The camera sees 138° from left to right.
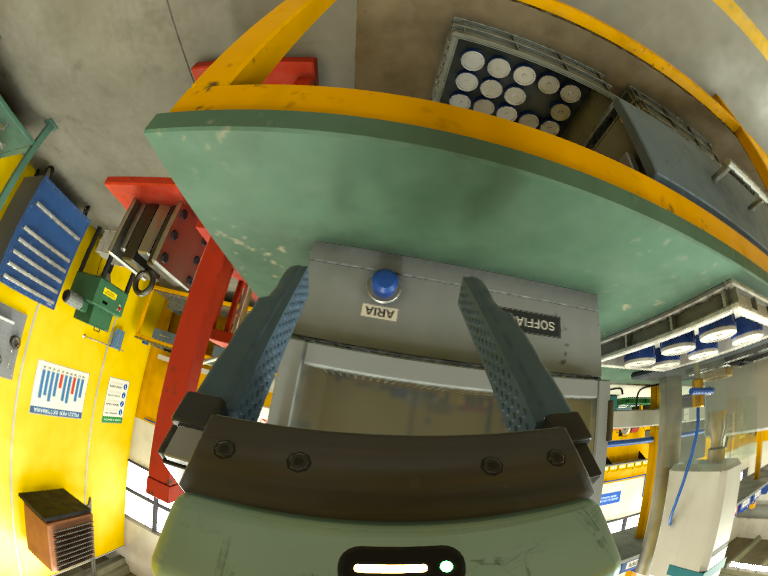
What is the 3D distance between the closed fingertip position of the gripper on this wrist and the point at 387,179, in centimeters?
7.5

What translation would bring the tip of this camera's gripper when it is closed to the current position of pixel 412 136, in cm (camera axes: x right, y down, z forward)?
(1.6, -8.7, 0.3)

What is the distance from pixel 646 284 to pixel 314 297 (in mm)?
331

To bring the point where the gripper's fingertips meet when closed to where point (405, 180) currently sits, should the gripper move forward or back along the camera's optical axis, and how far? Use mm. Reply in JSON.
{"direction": "forward", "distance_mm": 29}

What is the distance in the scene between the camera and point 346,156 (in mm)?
183

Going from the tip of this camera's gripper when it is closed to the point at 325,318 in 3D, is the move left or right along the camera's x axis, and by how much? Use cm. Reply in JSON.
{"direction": "left", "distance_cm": 4.9}

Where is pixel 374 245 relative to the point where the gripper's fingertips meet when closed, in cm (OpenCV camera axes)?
(-0.9, -3.6, 11.3)

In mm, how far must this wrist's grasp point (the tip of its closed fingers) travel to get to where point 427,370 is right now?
100

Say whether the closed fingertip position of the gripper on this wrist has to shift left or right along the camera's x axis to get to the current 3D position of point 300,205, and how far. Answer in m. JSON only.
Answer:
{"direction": "left", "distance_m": 0.066}

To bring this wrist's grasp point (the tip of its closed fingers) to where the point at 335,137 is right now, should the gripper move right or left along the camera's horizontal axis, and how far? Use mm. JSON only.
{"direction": "left", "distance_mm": 29}

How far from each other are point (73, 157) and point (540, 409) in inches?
105.86

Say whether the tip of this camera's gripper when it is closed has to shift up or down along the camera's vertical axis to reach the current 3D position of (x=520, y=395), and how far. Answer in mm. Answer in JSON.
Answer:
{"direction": "down", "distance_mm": 35}

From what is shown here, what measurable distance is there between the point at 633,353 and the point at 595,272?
274mm

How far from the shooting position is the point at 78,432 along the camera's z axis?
2142mm

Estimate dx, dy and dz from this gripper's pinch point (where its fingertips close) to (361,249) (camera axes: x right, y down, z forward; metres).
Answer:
(-0.021, -0.033, 0.119)

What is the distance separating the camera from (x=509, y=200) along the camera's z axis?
7.69 inches

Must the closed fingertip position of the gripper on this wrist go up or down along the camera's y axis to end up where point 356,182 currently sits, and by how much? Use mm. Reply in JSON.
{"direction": "up", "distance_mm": 69}

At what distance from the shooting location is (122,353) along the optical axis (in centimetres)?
304.5

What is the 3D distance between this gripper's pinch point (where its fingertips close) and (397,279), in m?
0.094

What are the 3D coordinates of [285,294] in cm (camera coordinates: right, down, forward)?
(-4.2, 0.3, 13.3)
